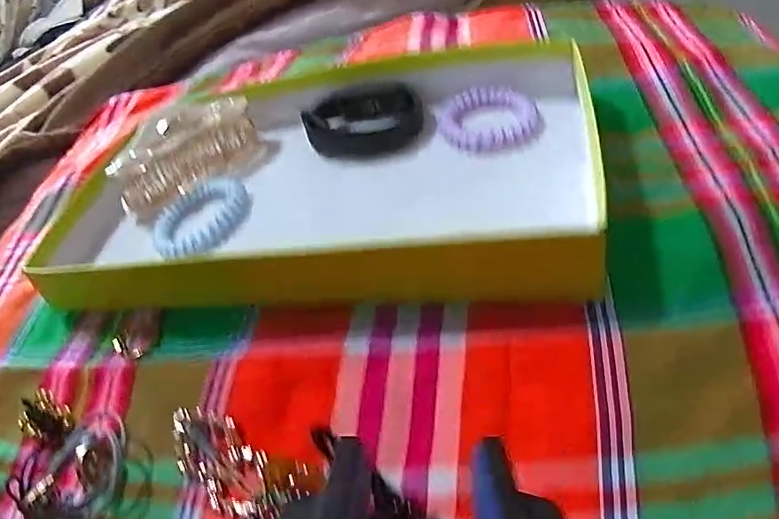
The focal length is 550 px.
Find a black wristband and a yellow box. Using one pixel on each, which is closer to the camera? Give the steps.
Black wristband: at (372, 121), depth ≈ 28.0 cm
Yellow box: at (451, 217), depth ≈ 22.4 cm
Comparison: 22.4 < 28.0
Closer to the camera: yellow box
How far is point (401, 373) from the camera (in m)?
0.183
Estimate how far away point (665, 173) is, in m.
0.217
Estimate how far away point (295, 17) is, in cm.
57.1
